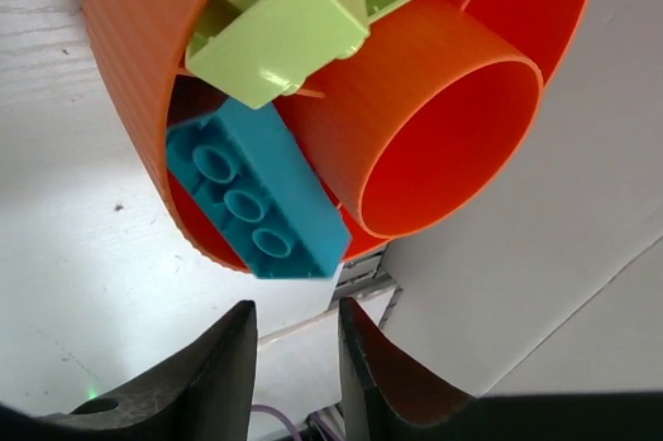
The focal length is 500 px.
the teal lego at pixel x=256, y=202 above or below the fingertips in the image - Above
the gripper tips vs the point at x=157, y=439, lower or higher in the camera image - Higher
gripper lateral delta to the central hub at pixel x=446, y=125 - Right by 2.0 inches
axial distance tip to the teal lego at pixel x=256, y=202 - 0.8 inches
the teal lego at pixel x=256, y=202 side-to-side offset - Left by 0.4 inches
